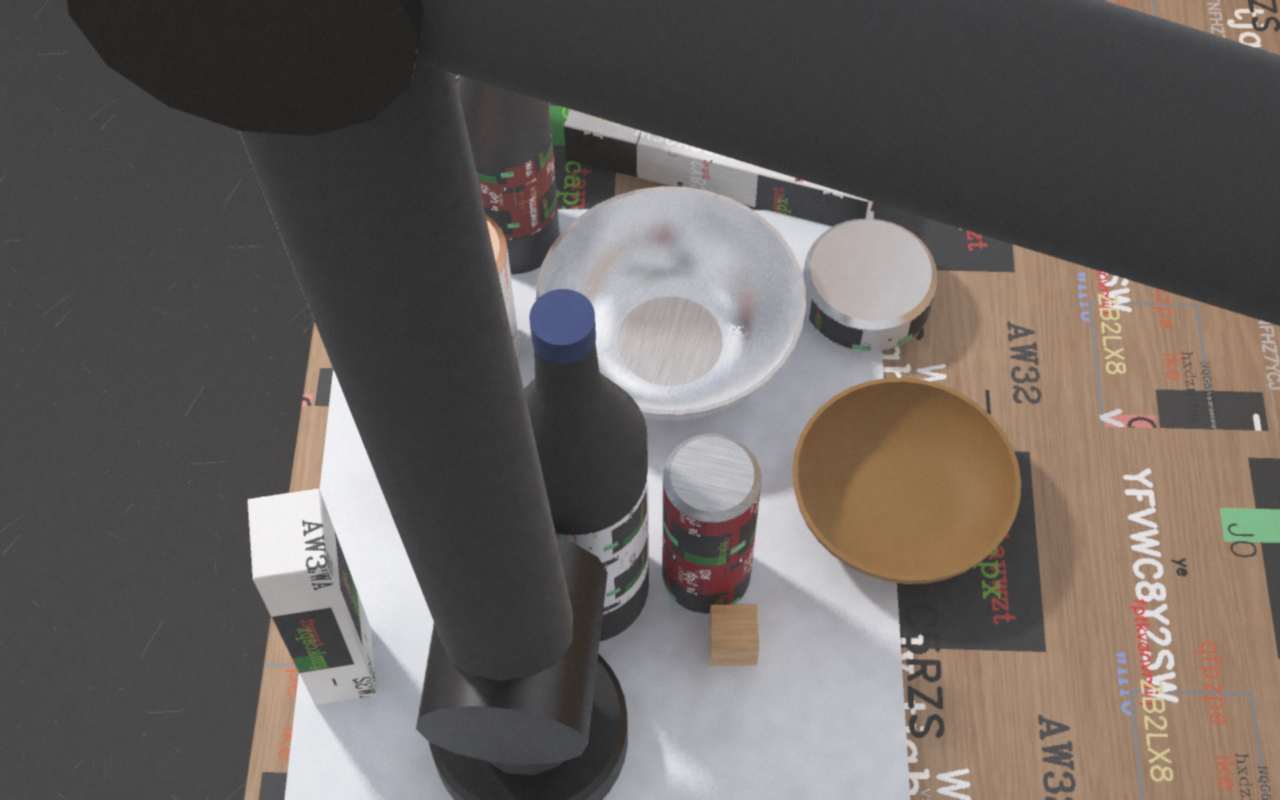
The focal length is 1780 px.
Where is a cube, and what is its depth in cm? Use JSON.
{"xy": [734, 635], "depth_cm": 101.8}
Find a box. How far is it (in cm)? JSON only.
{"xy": [312, 595], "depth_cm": 89.8}
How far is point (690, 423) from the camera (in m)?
1.118
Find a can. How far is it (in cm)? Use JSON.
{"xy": [869, 284], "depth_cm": 112.6}
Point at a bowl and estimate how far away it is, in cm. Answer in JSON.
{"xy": [906, 480], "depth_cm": 109.2}
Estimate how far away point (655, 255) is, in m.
1.160
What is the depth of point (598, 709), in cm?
98.9
